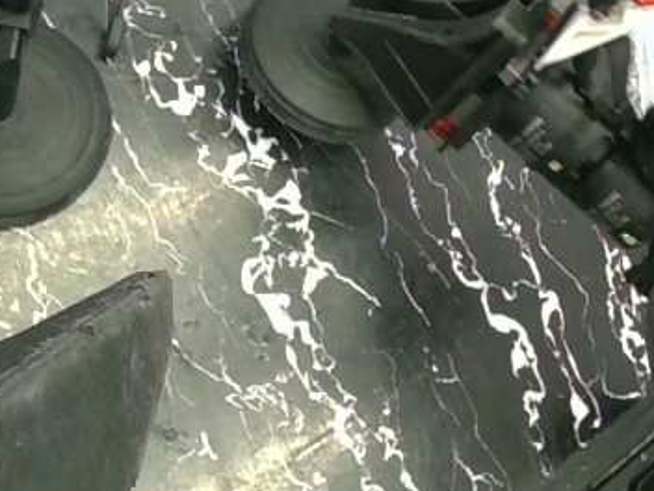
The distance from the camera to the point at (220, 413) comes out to 45.8 cm.
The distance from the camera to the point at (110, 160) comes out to 45.7 cm.
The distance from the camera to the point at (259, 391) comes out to 47.0 cm.
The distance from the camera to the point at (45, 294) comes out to 43.0 cm.
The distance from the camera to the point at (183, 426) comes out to 44.8 cm.
